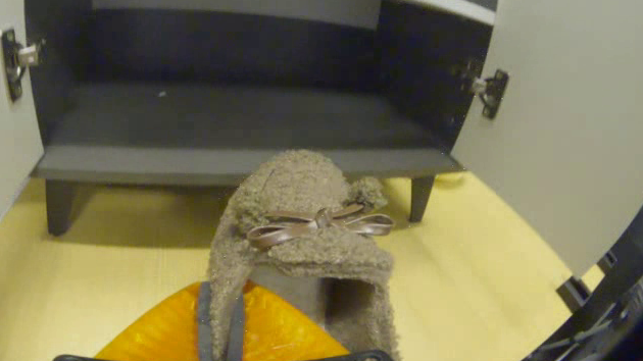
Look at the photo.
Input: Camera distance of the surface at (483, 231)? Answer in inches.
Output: Approximately 19.0 inches.
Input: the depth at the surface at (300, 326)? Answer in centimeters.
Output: Close to 11.3 centimeters.
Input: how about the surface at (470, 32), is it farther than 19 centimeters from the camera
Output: yes
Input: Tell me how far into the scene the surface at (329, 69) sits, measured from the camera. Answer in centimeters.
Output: The surface at (329, 69) sits about 55.2 centimeters away.
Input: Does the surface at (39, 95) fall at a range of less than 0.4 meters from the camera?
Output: yes
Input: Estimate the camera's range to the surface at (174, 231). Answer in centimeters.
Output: Looks like 34.1 centimeters.
